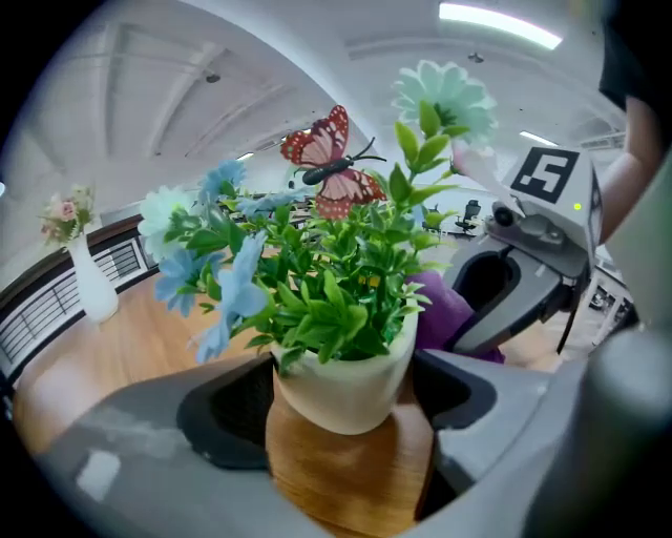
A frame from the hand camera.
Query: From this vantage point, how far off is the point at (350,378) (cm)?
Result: 8.8 cm.
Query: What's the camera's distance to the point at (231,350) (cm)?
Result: 15.2 cm.
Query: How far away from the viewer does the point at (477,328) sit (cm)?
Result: 9.0 cm.
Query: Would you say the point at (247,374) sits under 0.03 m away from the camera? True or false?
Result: False.
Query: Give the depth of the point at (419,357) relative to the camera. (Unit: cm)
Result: 9.1 cm.
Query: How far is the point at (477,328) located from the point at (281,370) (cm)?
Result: 14.3 cm.
